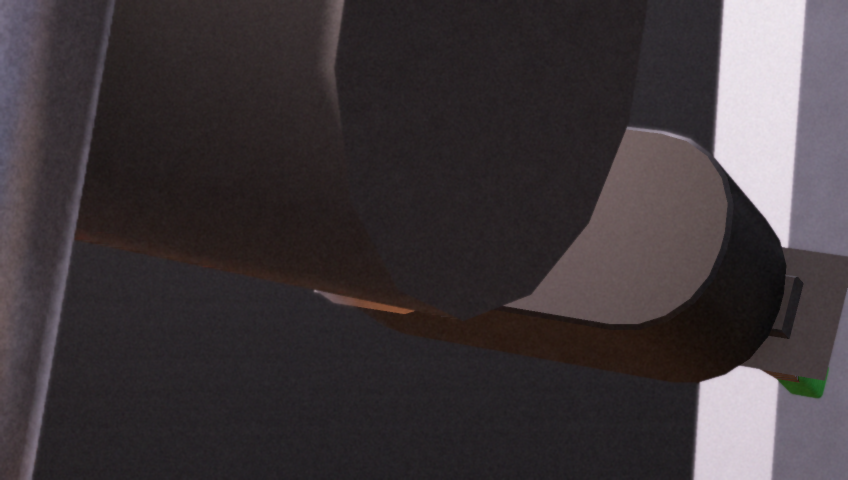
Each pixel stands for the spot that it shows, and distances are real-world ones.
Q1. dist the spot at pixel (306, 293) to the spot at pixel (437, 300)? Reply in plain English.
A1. Straight line: 2.82 m.

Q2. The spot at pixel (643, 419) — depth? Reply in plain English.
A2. It's about 3.30 m away.

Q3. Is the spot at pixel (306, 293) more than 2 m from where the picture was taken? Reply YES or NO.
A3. YES.

